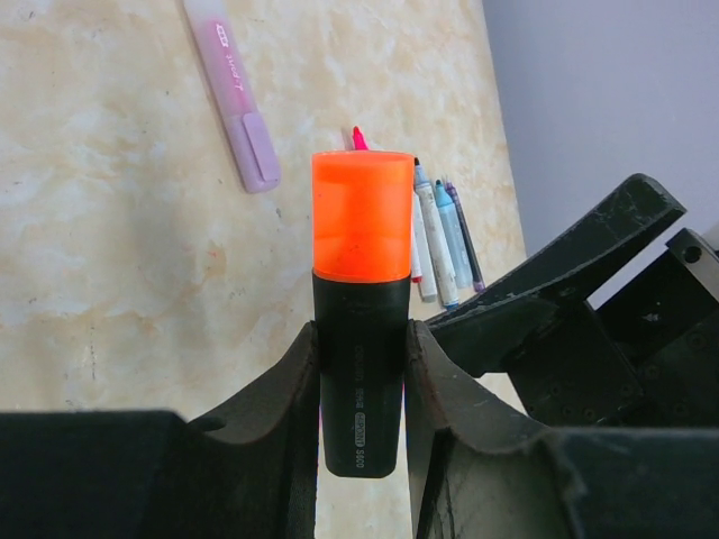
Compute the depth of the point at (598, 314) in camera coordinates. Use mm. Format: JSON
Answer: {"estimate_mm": 186}
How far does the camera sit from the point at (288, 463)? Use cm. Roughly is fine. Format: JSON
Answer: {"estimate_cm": 7}
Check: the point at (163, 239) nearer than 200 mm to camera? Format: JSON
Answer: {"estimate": false}
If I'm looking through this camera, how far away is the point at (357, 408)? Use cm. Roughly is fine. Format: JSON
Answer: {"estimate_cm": 15}
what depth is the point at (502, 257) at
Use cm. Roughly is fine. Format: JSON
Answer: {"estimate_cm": 55}
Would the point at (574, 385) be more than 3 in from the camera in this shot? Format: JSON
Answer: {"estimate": true}
